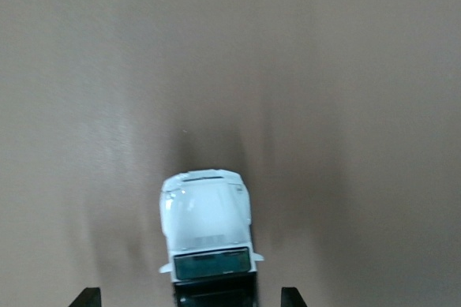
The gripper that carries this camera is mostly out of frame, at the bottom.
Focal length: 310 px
Question: Across and up/down, how far is the jeep @ (208, 219) from where the TCP is pointing? Answer in m. Just the number. Count right and up as positive.
Answer: 0.009, 0.040

